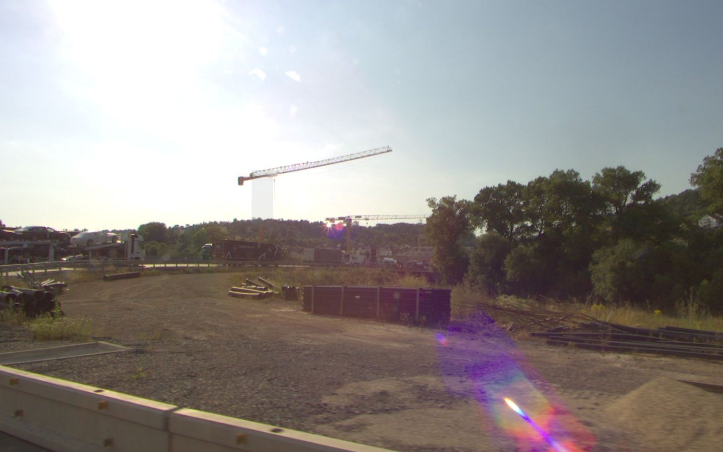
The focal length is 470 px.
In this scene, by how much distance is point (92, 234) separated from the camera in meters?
55.2

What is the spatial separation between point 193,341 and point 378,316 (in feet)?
21.1

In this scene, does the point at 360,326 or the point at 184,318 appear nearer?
the point at 360,326

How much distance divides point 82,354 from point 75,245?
5340 cm

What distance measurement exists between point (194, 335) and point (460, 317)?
8908 mm

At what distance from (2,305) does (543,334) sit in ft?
56.1

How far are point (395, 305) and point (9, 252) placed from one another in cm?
4720

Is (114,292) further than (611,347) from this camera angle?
Yes

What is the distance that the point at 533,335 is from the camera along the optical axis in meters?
11.7

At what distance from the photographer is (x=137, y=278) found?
44.2 metres

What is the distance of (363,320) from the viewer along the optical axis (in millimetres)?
15202

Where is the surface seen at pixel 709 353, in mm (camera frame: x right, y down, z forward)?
(7332, 2577, 9523)

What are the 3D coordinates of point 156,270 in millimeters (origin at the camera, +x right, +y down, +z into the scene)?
(-22443, 4730, 52608)

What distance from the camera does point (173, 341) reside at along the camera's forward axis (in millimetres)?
10445

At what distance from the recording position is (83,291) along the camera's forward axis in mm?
32526

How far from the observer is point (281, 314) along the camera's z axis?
57.4ft

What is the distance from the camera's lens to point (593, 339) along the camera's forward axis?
11.1 metres

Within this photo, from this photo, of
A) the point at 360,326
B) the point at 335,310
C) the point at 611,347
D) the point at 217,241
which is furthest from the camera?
the point at 217,241

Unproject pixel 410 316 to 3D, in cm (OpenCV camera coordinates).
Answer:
(154, 270, 1459)

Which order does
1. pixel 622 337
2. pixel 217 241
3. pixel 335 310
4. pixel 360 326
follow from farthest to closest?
pixel 217 241, pixel 335 310, pixel 360 326, pixel 622 337

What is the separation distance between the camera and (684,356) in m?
9.33

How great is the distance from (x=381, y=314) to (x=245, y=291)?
18.0m

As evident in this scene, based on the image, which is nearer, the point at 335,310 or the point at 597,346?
the point at 597,346
